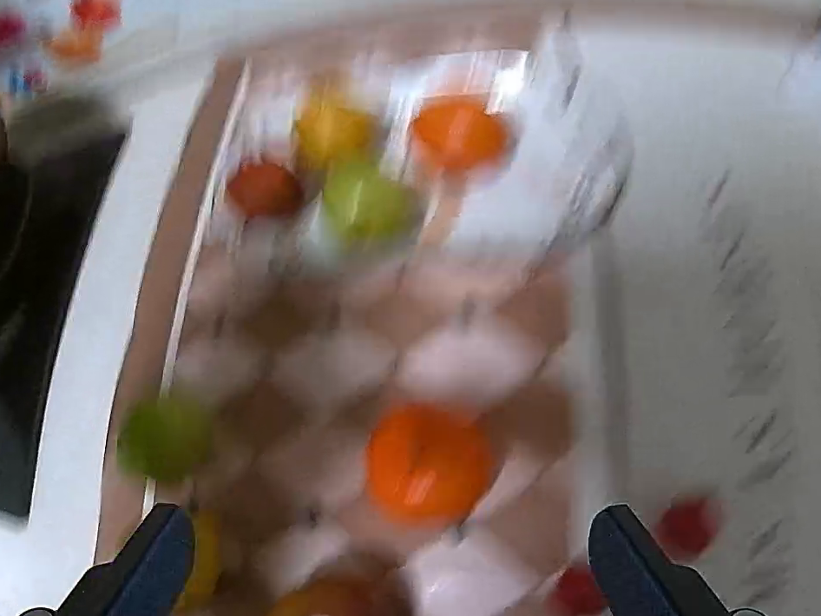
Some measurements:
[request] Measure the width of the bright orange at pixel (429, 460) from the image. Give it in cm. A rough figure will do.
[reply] The bright orange at pixel (429, 460): about 6 cm.
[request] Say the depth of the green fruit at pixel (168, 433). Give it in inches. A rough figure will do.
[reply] Roughly 12 in from the viewpoint.
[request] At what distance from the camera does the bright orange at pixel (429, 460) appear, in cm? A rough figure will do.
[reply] About 24 cm.
